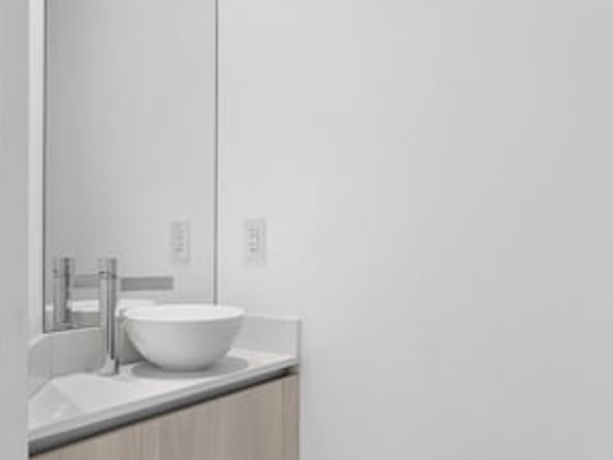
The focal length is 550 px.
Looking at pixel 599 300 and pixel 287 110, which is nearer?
pixel 599 300

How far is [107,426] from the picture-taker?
1001 mm

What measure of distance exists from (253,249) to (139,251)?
328 mm

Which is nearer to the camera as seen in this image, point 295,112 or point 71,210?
point 71,210

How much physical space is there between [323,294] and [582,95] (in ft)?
2.53

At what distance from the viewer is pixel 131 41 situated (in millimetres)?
1550

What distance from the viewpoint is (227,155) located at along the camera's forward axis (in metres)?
1.70

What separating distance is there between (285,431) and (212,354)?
0.35m

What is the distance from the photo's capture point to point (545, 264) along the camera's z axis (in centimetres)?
124

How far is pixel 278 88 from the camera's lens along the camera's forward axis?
1.61m

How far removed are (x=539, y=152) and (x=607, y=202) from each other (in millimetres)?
175

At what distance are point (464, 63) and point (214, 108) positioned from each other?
76 cm

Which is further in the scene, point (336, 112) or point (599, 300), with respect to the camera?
point (336, 112)

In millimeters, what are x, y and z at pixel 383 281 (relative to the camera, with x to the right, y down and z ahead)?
(197, 137, 1427)

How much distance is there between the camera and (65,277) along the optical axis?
1.31 meters

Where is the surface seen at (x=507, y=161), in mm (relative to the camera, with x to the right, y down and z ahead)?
(457, -152, 1287)

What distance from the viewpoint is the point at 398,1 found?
4.74ft

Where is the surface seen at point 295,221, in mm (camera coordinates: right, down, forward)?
(-34, -20, 1562)

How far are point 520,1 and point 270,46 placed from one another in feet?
2.23

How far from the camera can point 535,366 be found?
124cm

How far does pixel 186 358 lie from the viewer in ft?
4.20
